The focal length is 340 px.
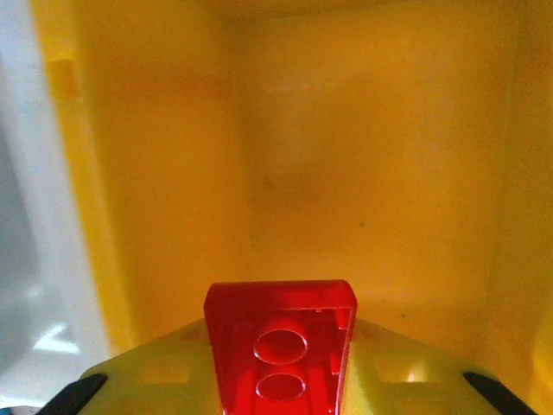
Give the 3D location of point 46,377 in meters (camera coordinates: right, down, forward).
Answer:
(-0.110, 0.079, 0.160)

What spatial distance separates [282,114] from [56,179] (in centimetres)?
12.0

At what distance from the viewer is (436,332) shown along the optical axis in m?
0.143

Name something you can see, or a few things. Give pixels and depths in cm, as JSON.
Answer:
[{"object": "red brick", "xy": [281, 346], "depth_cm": 7.4}]

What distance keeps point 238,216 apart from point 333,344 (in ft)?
0.241

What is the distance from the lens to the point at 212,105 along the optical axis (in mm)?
113

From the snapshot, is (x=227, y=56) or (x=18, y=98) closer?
(x=227, y=56)

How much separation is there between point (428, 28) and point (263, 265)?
0.110 metres

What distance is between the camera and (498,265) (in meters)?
0.125

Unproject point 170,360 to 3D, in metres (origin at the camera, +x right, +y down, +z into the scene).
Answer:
(-0.022, 0.031, 0.071)

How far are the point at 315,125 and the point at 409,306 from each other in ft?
0.278

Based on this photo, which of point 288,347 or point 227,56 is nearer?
point 288,347

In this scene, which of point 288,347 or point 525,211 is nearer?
point 288,347

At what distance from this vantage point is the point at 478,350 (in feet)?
0.461

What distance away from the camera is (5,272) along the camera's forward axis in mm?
178

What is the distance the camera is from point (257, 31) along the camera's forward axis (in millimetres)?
124

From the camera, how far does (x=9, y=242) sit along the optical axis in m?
0.180

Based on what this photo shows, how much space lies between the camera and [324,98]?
12.6 cm
